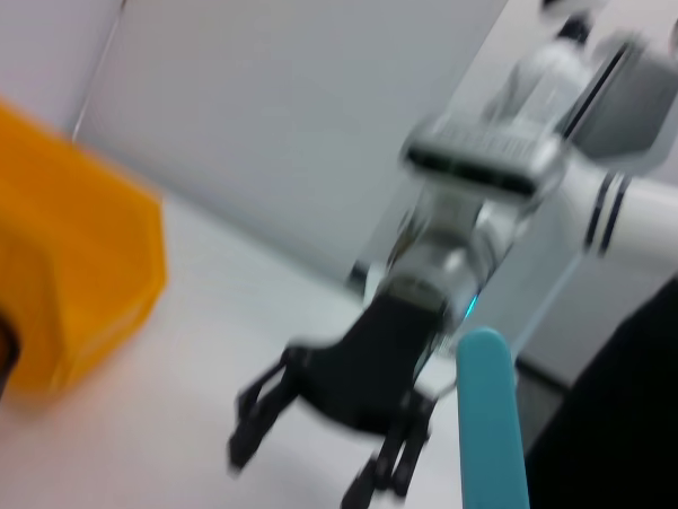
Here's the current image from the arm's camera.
Figure out the depth difference between the spot at pixel <190, 15> and the closer spot at pixel <188, 404>
Roughly is fine. -> Depth difference is 0.28 meters.
From where the camera stands, is the spot at pixel <204, 505> or the spot at pixel <18, 89> closer? -> the spot at pixel <204, 505>
How far is the spot at pixel <653, 129> from me, looking through this camera? Roughly is fine. -> 1.93 meters.
Is it the spot at pixel <426, 477> or the spot at pixel <366, 343> that's farther from the camera? -> The spot at pixel <426, 477>, by depth.
Between the spot at pixel <366, 343> and the spot at pixel <18, 89>, how far is it? Roughly is fine. -> It comes to 0.49 meters.
